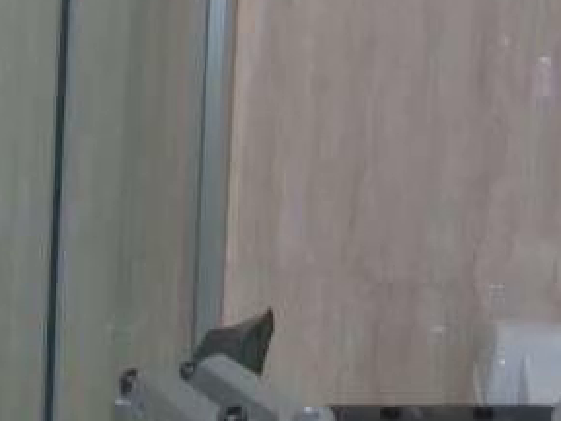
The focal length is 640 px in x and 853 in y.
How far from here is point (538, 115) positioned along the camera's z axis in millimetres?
834

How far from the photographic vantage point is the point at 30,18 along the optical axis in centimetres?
49.0

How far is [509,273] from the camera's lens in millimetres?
848

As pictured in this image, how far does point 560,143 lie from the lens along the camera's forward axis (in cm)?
83.1

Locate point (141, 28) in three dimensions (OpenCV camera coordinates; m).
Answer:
(-0.145, -0.146, 0.693)

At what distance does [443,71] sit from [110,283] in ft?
1.56

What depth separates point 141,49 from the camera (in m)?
0.70

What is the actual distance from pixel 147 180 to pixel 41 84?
0.26m

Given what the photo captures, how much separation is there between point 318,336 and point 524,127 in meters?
0.36

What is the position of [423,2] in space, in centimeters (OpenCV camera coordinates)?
(19.8, -22.0, 85.9)

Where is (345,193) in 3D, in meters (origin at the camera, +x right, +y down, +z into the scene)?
(0.090, -0.019, 0.884)

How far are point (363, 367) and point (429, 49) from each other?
1.125 feet

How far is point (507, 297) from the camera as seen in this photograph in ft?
2.79

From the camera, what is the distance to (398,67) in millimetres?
868

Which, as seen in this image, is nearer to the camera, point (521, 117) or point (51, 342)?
point (51, 342)

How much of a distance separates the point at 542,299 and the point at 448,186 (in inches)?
6.95

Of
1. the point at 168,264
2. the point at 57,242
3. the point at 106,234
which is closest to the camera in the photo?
the point at 57,242

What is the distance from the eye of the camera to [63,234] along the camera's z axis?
487 mm

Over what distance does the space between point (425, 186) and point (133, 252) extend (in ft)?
1.26

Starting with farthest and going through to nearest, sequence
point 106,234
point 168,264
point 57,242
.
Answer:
point 168,264 → point 106,234 → point 57,242

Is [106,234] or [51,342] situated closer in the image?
[51,342]

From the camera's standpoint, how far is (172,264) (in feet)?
2.69
